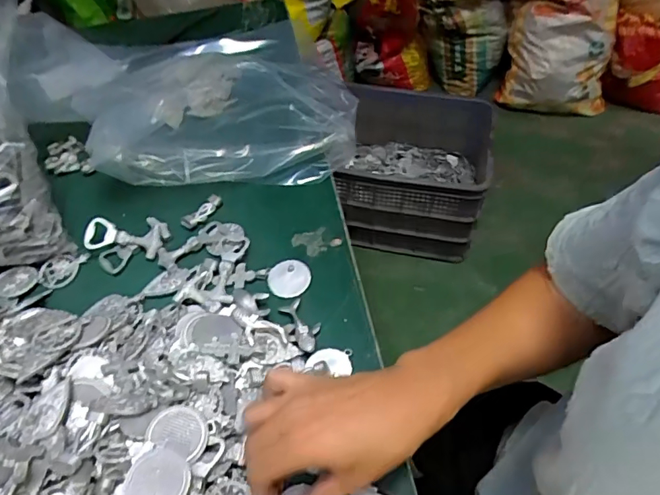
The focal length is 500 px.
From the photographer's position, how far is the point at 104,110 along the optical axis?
55.9cm

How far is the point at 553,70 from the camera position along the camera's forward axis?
5.413 ft

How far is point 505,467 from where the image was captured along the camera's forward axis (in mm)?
396

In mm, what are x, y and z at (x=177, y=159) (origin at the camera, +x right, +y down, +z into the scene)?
(-157, -91, 511)

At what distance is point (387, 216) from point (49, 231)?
919 millimetres

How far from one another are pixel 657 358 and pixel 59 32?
0.769m

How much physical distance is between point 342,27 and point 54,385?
5.226ft

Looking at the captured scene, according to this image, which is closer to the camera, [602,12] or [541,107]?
[602,12]

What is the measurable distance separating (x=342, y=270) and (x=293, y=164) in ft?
0.447

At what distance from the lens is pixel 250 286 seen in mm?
440

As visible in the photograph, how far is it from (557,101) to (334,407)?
1.743 metres

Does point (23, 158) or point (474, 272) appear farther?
point (474, 272)

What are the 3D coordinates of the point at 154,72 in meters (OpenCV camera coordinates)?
(-0.215, -0.214, 0.606)

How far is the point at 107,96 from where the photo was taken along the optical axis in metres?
0.578

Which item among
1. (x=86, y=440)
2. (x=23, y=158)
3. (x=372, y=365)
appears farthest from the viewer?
(x=23, y=158)

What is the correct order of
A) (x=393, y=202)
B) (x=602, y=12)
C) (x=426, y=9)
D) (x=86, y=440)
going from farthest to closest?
(x=426, y=9), (x=602, y=12), (x=393, y=202), (x=86, y=440)

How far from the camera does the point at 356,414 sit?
0.945 feet

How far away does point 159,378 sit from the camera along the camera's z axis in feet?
1.205

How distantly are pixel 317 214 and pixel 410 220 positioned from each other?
813mm

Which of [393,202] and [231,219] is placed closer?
[231,219]

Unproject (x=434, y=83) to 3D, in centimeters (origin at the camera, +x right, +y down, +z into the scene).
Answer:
(38.8, -60.8, 183.7)

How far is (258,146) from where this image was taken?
534 millimetres

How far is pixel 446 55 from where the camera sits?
5.849ft
